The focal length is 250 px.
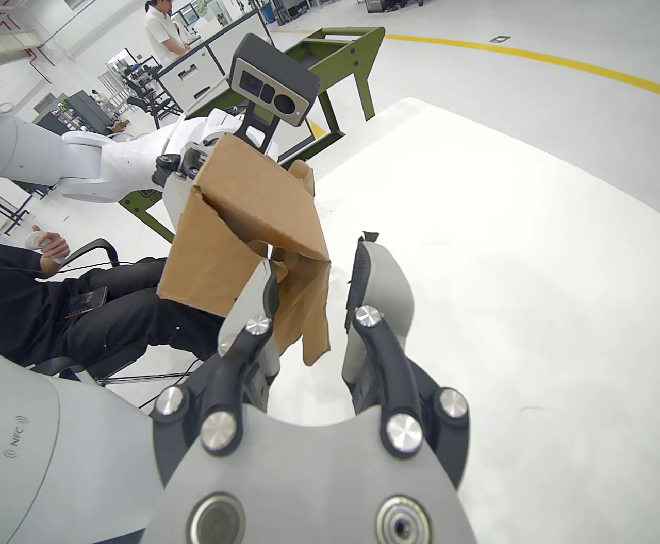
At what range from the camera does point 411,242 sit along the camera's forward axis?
0.40 meters

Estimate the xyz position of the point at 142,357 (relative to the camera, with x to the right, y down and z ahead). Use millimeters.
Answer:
(-878, 477, 1214)

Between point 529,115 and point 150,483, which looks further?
point 529,115

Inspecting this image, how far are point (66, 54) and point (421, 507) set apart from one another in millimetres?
7278

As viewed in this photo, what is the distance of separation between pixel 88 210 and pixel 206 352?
332.2 cm

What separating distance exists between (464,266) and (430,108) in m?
0.43

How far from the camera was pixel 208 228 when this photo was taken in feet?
0.42

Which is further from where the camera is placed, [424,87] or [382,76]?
[382,76]

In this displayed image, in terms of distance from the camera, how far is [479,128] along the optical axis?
1.508 ft

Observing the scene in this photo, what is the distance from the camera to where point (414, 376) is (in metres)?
0.08

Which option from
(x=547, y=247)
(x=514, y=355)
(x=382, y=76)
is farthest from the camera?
(x=382, y=76)

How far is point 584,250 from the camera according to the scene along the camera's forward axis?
283mm

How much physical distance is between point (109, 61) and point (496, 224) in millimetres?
6840

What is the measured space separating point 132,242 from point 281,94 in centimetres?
239.5

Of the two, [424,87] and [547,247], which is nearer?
[547,247]

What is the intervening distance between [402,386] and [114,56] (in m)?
6.87

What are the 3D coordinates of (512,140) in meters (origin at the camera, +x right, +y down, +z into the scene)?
(0.344, -0.215, 0.410)

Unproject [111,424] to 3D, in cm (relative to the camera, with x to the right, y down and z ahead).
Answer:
(-25.8, 20.3, 29.5)

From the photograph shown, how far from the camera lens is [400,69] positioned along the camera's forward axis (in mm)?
2144

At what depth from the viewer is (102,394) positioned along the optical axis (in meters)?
0.32

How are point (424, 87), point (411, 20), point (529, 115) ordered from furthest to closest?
1. point (411, 20)
2. point (424, 87)
3. point (529, 115)

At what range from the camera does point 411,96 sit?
1.82 meters

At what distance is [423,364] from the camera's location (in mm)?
305
